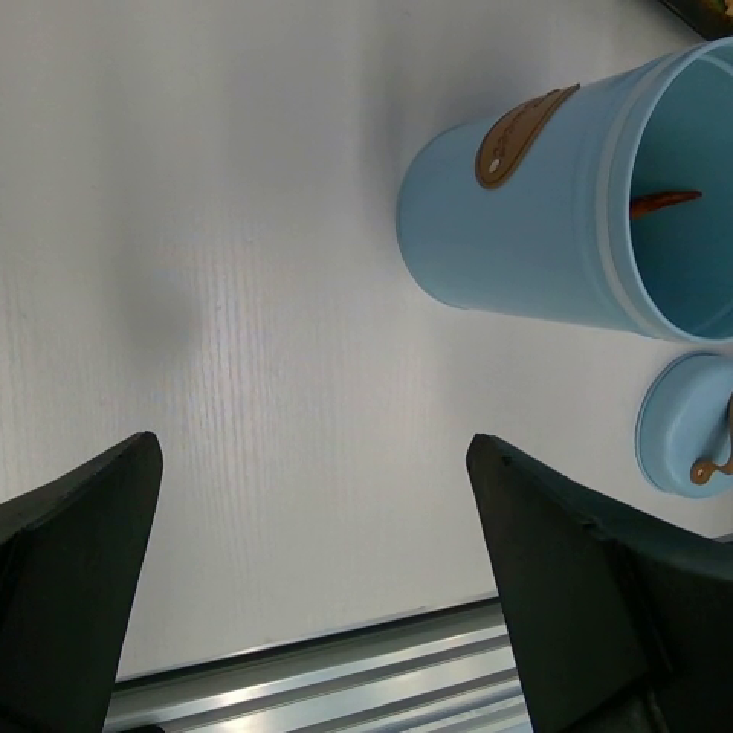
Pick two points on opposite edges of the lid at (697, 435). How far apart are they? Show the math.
Real size ≈ 10.4 cm
Opposite edges: (684, 496), (715, 355)
Size in the image = √((715 - 684)² + (496 - 355)²) = 144 px
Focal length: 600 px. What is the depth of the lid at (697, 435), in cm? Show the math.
Distance from the camera = focal length · real size / size in the image = 600 · 10.4 / 144 = 43.3 cm
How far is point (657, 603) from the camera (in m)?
0.069
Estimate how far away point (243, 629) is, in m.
0.339
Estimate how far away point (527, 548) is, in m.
0.111
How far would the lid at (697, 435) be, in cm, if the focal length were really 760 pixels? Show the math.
Distance from the camera = focal length · real size / size in the image = 760 · 10.4 / 144 = 54.9 cm
